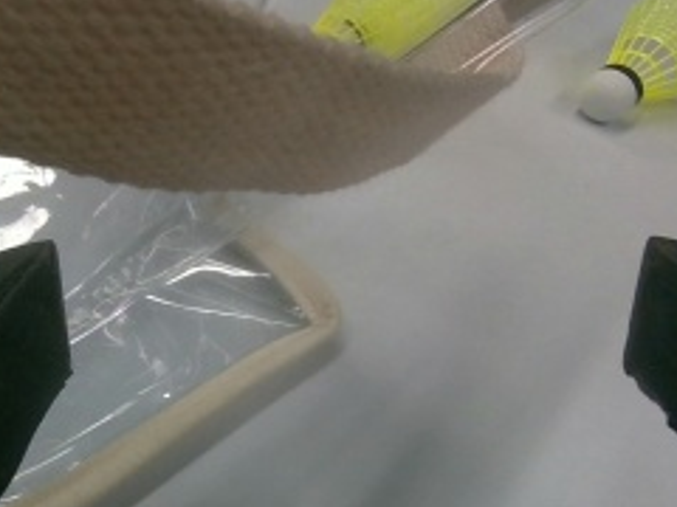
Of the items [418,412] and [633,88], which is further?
[633,88]

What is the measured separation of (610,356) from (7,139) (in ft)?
0.660

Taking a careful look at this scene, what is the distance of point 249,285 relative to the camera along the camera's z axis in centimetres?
19.4

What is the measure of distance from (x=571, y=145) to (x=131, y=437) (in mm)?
250

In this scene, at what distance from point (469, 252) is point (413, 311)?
4.1 cm

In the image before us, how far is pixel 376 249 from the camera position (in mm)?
225

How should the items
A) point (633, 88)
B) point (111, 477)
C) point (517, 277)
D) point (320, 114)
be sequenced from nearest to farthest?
point (320, 114)
point (111, 477)
point (517, 277)
point (633, 88)

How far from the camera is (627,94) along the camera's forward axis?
0.320m

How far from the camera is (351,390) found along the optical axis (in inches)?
7.05

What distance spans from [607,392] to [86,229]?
0.177 metres

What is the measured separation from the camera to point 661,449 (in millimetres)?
187

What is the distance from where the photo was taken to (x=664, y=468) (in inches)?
7.19

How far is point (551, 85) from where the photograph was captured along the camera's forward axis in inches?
13.81

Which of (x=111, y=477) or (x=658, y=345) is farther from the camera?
(x=111, y=477)

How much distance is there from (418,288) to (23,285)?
0.156 metres

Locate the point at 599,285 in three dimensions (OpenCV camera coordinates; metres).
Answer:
(0.095, 0.012, 0.234)

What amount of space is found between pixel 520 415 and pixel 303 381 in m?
0.064

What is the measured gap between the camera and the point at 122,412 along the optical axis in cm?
15.6

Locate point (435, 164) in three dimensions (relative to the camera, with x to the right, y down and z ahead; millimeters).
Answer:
(42, -39, 272)

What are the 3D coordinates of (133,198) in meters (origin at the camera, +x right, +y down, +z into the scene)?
(-0.075, -0.020, 0.217)

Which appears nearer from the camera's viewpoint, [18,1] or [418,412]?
[18,1]

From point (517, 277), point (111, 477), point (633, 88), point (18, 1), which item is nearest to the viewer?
point (18, 1)

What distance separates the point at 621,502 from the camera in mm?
172
